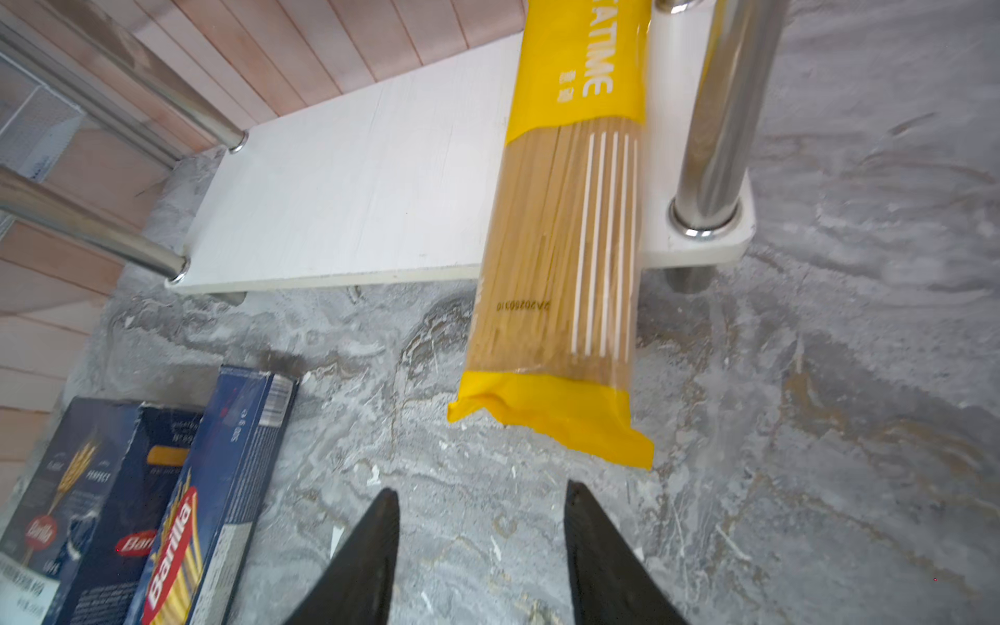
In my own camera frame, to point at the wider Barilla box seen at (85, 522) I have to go down.
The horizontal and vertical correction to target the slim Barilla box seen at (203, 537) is 0.208 m left and 0.172 m down.
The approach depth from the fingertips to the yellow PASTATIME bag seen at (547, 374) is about 0.061 m.
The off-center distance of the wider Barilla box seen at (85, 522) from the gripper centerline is 0.300 m left.
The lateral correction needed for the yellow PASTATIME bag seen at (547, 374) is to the right.
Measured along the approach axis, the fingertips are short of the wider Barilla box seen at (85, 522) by 0.104 m.
